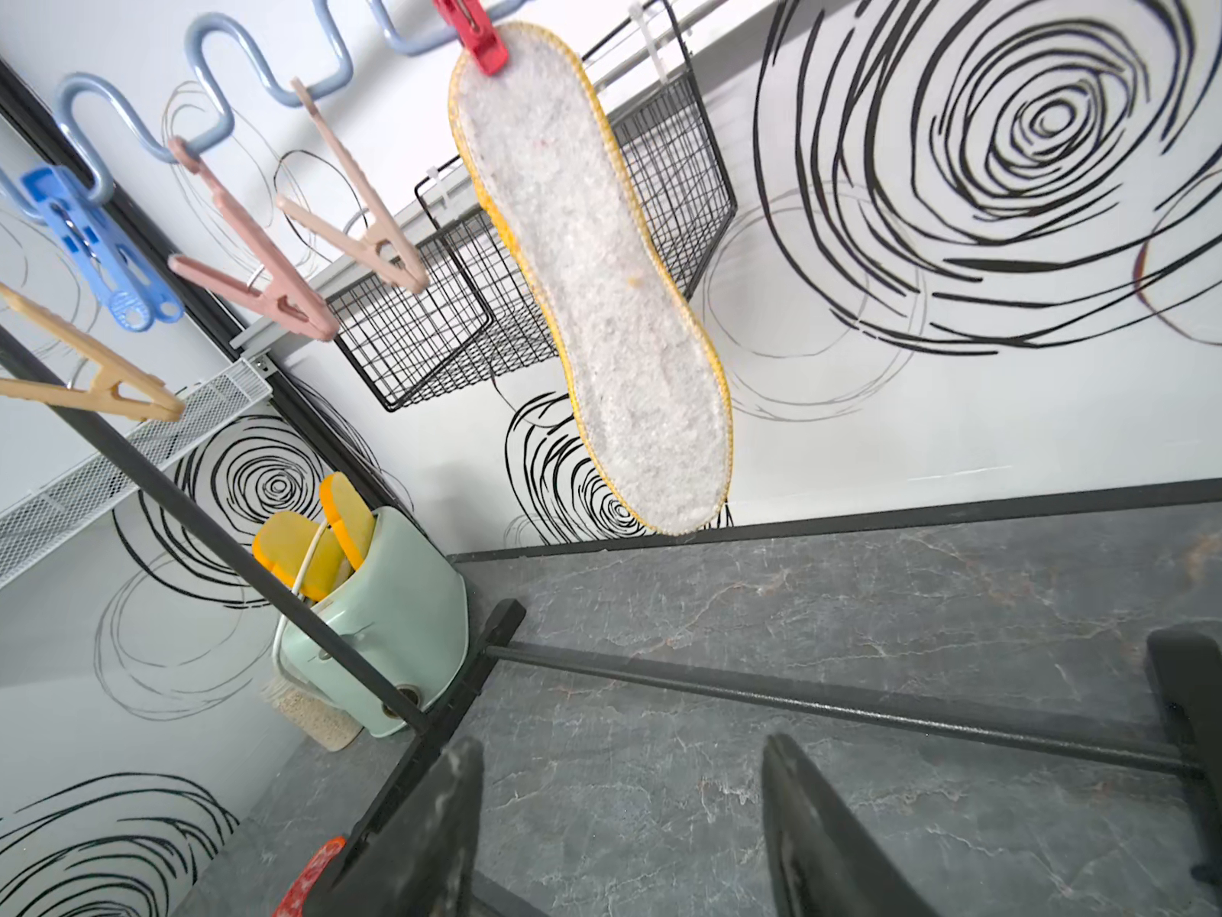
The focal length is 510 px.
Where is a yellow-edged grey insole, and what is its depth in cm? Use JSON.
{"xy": [534, 138], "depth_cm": 21.0}
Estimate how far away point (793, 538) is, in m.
0.50
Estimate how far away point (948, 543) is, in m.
0.41
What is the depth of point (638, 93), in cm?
34.5
